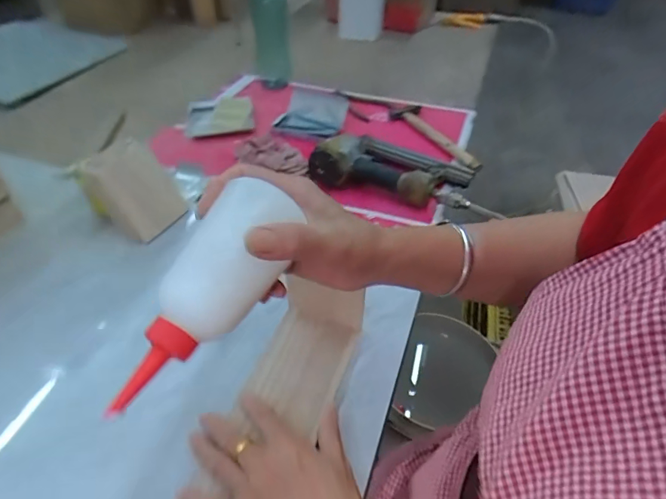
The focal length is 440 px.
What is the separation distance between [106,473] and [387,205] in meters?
0.480

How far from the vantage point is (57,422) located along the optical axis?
411 mm

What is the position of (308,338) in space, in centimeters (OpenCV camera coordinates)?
(-2.7, 9.8, 48.2)

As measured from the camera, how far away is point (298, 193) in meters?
0.305

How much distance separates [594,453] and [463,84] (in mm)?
1131

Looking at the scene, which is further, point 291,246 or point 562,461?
point 291,246

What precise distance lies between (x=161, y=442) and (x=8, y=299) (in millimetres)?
258

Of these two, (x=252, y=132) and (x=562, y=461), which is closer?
(x=562, y=461)

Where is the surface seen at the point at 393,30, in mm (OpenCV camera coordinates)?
(181, -659, 1314)

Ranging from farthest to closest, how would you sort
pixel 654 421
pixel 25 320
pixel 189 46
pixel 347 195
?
pixel 189 46
pixel 347 195
pixel 25 320
pixel 654 421

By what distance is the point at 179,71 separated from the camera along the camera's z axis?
1099mm

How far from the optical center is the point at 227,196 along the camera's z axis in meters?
0.277

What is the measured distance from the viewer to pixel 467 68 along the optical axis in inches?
46.04

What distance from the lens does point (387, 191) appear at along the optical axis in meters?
0.679

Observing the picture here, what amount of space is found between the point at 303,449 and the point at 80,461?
20.1 centimetres

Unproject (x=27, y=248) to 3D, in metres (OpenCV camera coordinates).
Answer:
(-0.377, -0.001, 0.539)

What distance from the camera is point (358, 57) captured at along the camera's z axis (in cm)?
106.1

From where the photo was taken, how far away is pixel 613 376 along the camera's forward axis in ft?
0.633

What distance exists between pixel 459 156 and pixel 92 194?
0.583m

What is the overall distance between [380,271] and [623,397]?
17.0cm

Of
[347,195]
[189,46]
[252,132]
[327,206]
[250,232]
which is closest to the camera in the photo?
[250,232]

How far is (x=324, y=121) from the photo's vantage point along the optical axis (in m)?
0.872

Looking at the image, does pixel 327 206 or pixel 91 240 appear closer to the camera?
pixel 327 206
